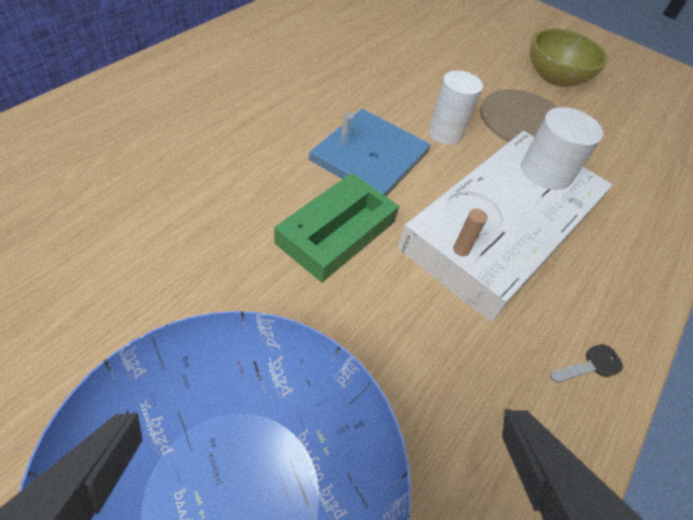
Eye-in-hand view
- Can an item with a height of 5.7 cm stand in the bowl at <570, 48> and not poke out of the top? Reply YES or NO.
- NO
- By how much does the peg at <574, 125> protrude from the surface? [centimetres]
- 4.7 cm
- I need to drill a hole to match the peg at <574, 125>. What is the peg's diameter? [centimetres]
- 4.4 cm
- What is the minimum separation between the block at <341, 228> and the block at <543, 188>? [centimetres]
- 1.8 cm
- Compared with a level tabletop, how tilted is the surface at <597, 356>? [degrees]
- 1°
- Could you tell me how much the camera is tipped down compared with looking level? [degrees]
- 53°
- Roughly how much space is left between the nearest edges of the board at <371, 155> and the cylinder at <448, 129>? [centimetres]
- 1.9 cm
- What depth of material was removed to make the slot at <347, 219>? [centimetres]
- 1.8 cm
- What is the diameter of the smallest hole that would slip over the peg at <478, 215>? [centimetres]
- 1.2 cm
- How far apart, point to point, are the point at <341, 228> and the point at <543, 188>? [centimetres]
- 16.7 cm
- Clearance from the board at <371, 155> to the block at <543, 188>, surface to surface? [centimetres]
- 4.1 cm
